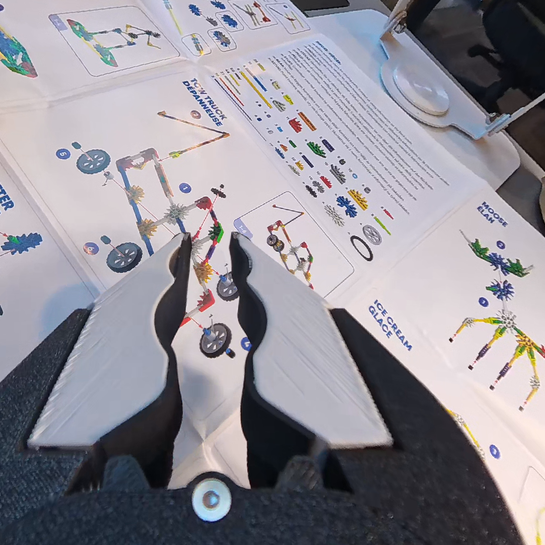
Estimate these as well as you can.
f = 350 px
Please tell me the depth of the point at column 107, row 139 as seen from the camera. [centimeters]
18.1
From where this photo was taken, how far away is the point at column 412, row 275? [centimeters]
24.7
how far between the point at column 107, row 139 and the sheet at column 50, row 307
[centimeters]
10.0
